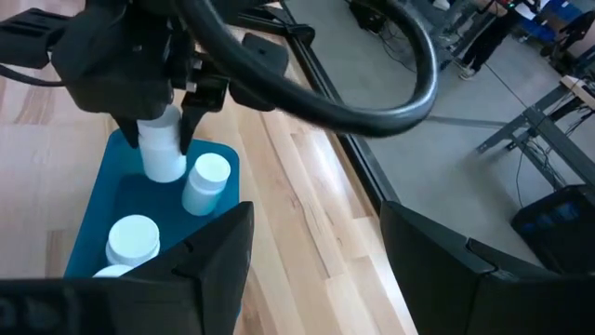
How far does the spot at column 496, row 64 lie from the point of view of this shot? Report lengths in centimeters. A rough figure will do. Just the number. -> 416
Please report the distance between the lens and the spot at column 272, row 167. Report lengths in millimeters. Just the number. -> 439
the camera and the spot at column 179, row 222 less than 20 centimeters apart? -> No
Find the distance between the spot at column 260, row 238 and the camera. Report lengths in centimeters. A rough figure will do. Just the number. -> 36
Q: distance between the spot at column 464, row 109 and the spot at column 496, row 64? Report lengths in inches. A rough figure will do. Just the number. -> 68
